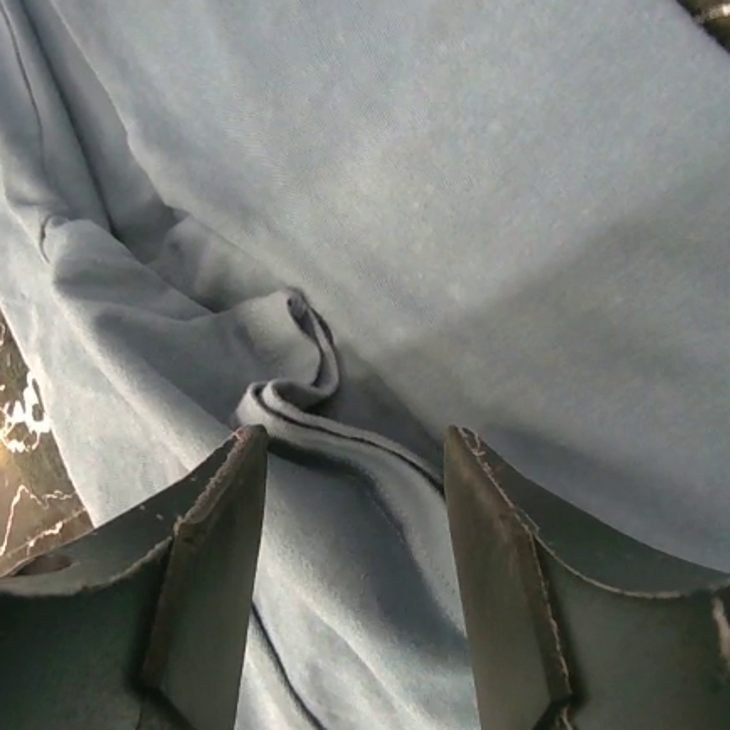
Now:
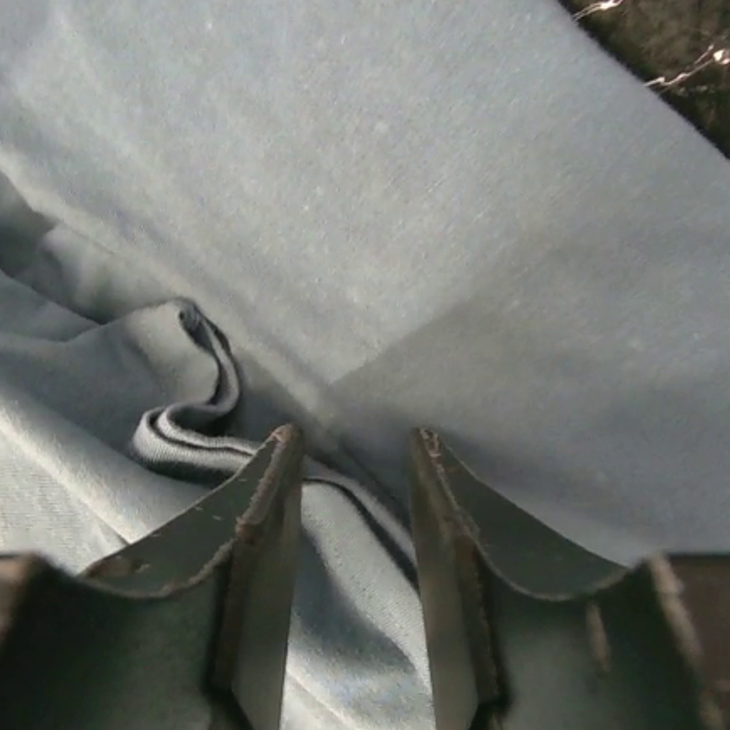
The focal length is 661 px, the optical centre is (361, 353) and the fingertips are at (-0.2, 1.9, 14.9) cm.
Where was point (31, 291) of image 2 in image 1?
[156, 277]
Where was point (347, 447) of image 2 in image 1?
[434, 437]
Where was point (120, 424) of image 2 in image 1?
[223, 403]
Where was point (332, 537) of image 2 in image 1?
[418, 528]
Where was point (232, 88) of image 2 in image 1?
[356, 93]
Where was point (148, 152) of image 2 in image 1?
[274, 153]
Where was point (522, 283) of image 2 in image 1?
[626, 279]
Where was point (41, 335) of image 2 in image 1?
[162, 313]
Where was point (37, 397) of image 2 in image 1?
[154, 366]
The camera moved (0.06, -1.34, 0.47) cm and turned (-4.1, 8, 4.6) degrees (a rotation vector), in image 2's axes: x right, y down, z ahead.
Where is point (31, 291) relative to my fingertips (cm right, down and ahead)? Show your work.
Match in image 1: (156, 277)
Lens distortion: small
With the camera's turn undone = (156, 277) rotated by (4.1, -8, -4.6) degrees = (39, 245)
Disparity in y = 245 - 291 = -46 px
Pixels from centre = 245 - 353 = -108 px
Depth = (focal length × move down - pixels from centre × move ahead) / disparity = (661 × (-1.34) - (-108) × 0.47) / (-46) = (-885.74 - (-50.76)) / (-46) = -834.98 / (-46) = 18.2 cm
Right of the camera = (x - centre x) × depth / focal length = (31 - 361) × 18.2 / 661 = -9.1 cm
Down from the camera = (y - centre y) × depth / focal length = (291 - 353) × 18.2 / 661 = -1.7 cm
From the fingertips = (right, down, depth) - fingertips = (-9.1, -1.7, 18.2) - (-0.2, 1.9, 14.9) = (-8.9, -3.6, 3.3) cm
Between the fingers? no
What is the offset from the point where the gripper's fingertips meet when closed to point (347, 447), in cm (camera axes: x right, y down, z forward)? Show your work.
Match in image 1: (434, 437)
Lens distortion: small
With the camera's turn undone = (434, 437) rotated by (4.1, -8, -4.6) degrees = (346, 387)
Disparity in y = 387 - 447 = -60 px
Pixels from centre = 387 - 353 = 34 px
Depth = (focal length × move down - pixels from centre × move ahead) / disparity = (661 × (-1.34) - 34 × 0.47) / (-60) = (-885.74 - 15.98) / (-60) = -901.72 / (-60) = 15.0 cm
Right of the camera = (x - centre x) × depth / focal length = (347 - 361) × 15.0 / 661 = -0.3 cm
Down from the camera = (y - centre y) × depth / focal length = (447 - 353) × 15.0 / 661 = 2.1 cm
From the fingertips = (right, down, depth) - fingertips = (-0.3, 2.1, 15.0) - (-0.2, 1.9, 14.9) = (-0.1, 0.2, 0.1) cm
Between the fingers? yes
